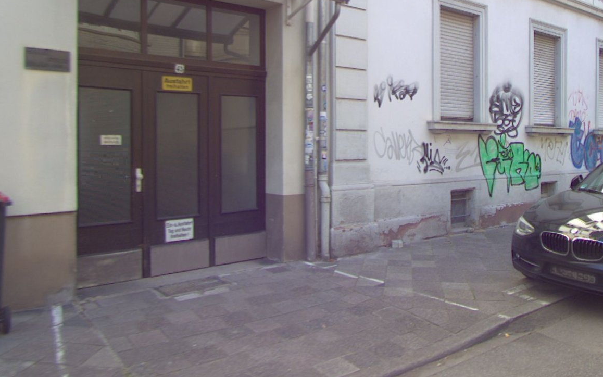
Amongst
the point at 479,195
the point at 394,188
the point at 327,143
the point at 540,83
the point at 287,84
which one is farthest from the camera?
the point at 540,83

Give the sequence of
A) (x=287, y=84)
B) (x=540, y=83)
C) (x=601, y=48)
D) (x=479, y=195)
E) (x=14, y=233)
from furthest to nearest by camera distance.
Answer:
(x=601, y=48), (x=540, y=83), (x=479, y=195), (x=287, y=84), (x=14, y=233)

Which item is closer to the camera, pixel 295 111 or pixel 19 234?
pixel 19 234

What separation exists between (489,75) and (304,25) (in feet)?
12.6

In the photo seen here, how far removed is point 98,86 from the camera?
557cm

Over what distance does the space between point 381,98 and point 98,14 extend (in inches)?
180

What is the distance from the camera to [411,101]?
7.63 m

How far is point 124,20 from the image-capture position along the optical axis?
334 inches

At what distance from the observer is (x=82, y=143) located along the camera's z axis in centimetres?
554

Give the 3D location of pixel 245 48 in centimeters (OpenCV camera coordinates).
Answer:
(-78, -190, 727)

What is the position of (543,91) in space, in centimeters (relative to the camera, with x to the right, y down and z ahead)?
(490, -187, 993)

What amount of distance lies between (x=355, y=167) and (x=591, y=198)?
2923 millimetres

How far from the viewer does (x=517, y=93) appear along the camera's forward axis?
9145 mm

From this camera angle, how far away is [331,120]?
6.76 meters

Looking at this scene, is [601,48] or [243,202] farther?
[601,48]

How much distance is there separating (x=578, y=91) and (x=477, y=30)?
350 cm

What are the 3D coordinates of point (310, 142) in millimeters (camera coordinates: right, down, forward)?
(117, -549, 6499)

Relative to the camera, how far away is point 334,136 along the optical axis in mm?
6716

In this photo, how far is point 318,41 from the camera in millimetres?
6277

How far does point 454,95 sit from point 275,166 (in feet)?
11.8

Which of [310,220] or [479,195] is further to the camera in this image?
[479,195]

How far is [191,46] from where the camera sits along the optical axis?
8.80 meters

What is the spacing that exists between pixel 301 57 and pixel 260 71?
1.83 feet
